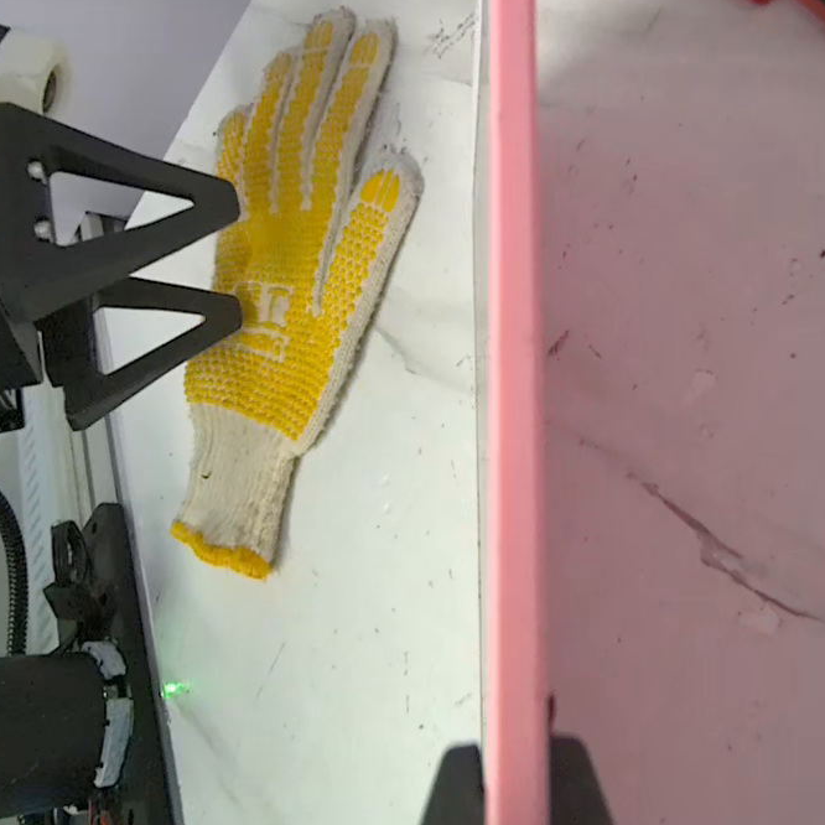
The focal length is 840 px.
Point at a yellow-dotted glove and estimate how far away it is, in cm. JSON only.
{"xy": [295, 255], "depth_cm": 35.9}
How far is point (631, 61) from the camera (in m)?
0.260
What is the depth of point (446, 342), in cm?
29.2
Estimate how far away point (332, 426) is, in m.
0.328
